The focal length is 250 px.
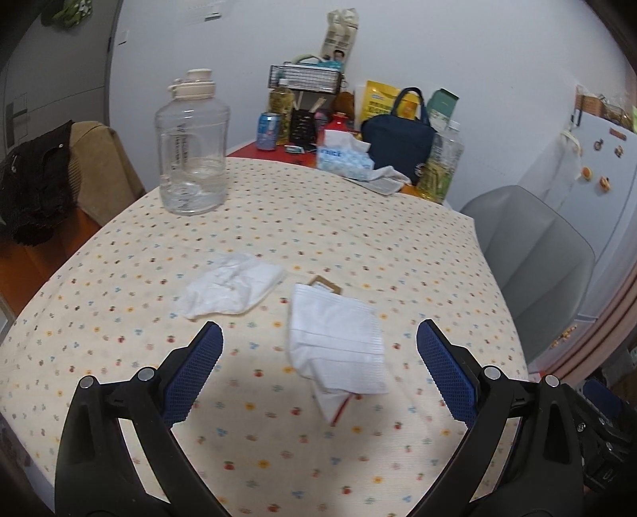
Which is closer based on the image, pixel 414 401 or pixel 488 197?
pixel 414 401

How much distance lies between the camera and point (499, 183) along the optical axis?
35.37 inches

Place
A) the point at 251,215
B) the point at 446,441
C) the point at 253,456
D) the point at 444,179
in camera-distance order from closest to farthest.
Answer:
the point at 253,456
the point at 446,441
the point at 251,215
the point at 444,179

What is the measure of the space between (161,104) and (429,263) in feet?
4.624

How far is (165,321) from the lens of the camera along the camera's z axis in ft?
0.668

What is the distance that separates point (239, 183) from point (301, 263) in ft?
0.850

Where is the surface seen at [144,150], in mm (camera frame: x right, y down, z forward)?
(-1032, -621, 1084)

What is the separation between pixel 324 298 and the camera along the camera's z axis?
22.6cm

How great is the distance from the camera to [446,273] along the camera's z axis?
1.169 ft

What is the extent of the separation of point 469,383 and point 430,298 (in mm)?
261

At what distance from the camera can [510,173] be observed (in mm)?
851

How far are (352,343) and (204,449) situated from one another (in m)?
0.160

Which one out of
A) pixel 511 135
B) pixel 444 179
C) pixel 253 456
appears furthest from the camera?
pixel 511 135

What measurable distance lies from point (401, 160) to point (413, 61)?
52.0cm

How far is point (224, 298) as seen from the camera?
0.222 metres

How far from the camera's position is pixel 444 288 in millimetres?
325

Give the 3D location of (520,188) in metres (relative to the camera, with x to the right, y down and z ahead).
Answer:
(0.632, -0.208, 0.551)

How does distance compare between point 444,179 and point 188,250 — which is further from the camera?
point 444,179

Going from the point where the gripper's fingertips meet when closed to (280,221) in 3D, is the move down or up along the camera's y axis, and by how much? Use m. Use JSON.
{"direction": "up", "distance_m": 0.087}

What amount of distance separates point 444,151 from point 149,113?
4.655 ft

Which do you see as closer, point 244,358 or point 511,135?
point 244,358

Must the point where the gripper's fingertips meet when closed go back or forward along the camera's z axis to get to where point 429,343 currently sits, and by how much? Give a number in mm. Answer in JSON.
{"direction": "back", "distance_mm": 33}

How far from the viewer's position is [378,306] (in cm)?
27.6

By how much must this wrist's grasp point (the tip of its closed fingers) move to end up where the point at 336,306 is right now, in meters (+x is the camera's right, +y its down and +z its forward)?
(0.017, 0.014, 0.096)

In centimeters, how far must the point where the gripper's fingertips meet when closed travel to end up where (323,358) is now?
8.2

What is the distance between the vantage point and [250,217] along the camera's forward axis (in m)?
0.373

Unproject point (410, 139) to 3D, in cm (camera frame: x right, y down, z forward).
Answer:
(25.8, -32.3, 59.7)
